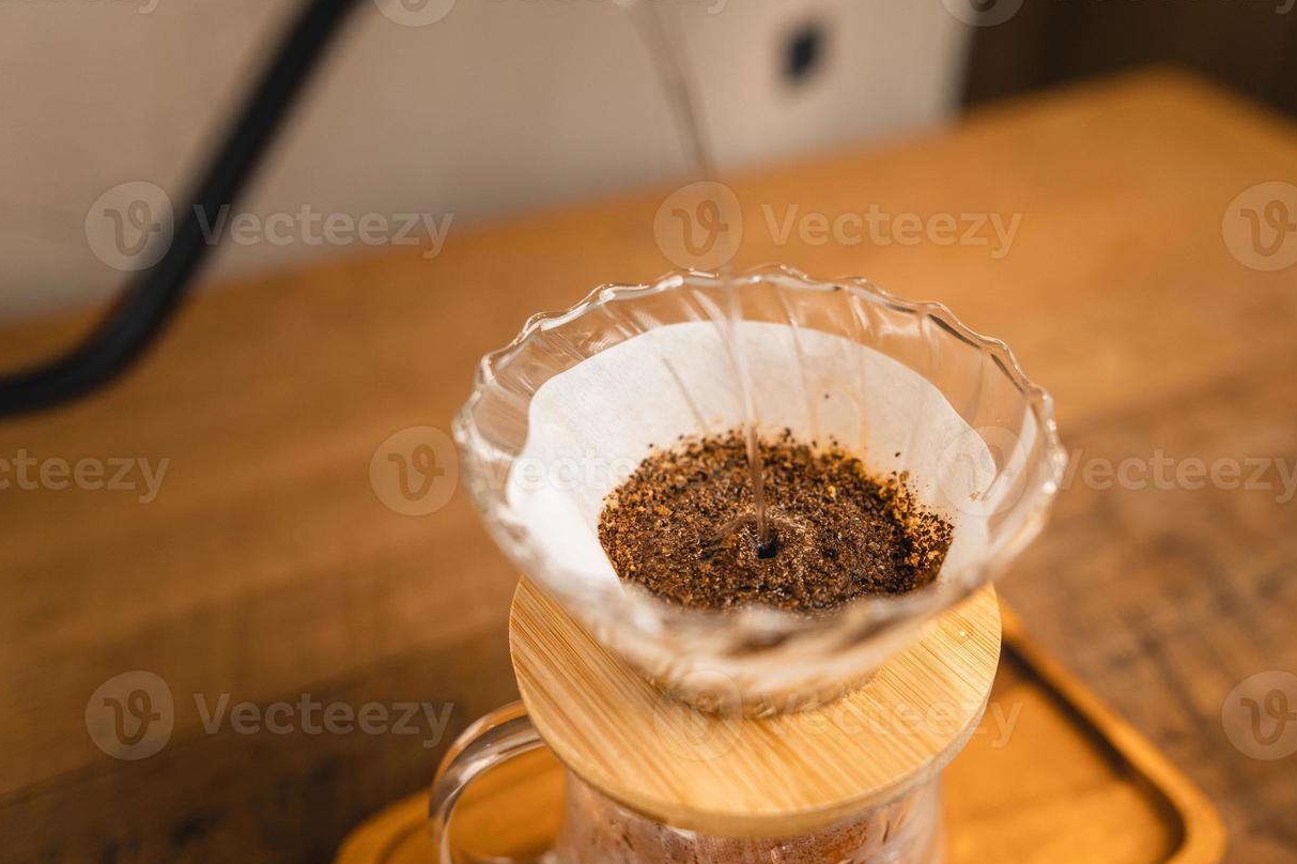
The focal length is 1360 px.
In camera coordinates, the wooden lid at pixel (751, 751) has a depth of 0.276 meters.
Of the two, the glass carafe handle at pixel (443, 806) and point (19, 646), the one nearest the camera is the glass carafe handle at pixel (443, 806).
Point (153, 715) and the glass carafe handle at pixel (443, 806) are 0.156 meters apart.
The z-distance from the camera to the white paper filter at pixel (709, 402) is 0.311 meters.
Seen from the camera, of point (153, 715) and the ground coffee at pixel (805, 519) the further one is point (153, 715).
